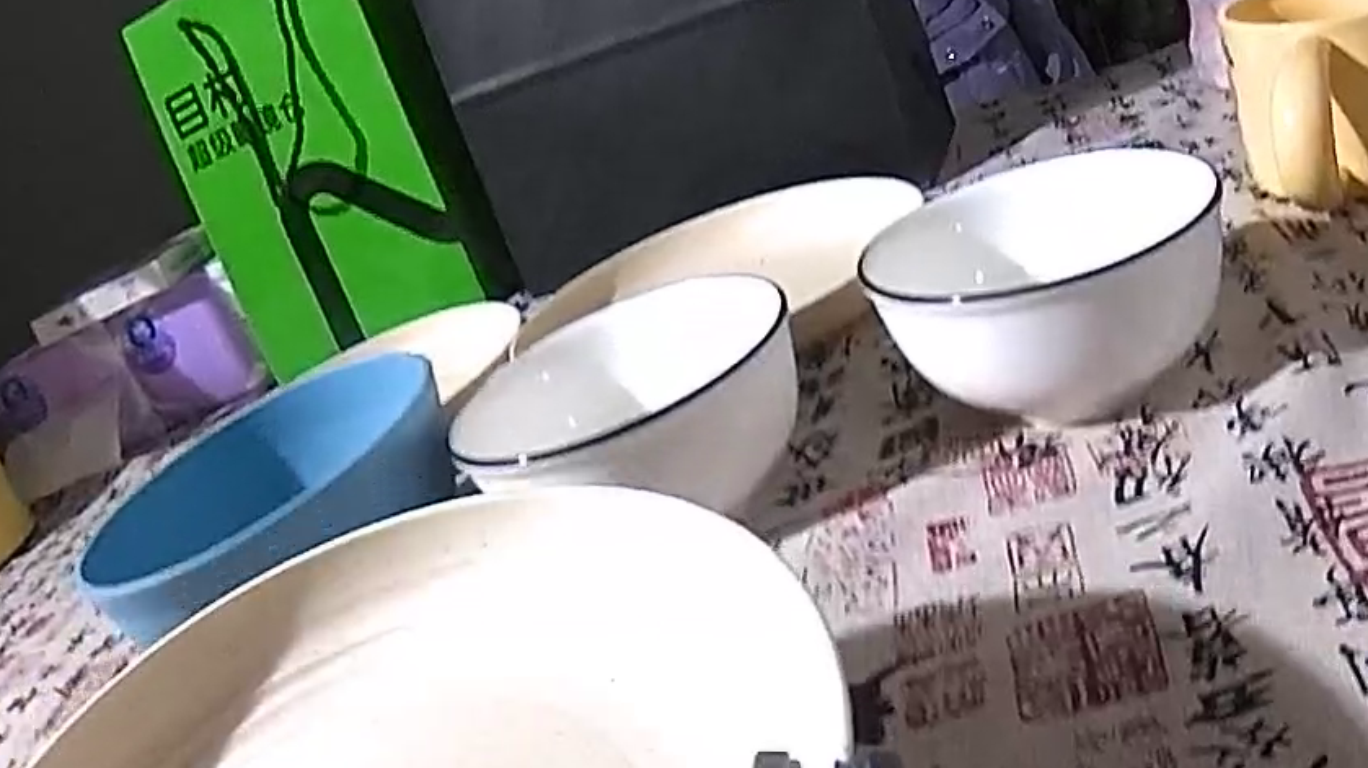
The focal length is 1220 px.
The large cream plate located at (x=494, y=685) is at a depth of 22.6 cm.
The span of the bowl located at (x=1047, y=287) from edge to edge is 10.2 cm.
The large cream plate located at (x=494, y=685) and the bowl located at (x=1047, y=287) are 18.0 cm apart.
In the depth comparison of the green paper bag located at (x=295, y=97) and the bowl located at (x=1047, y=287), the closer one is the bowl.
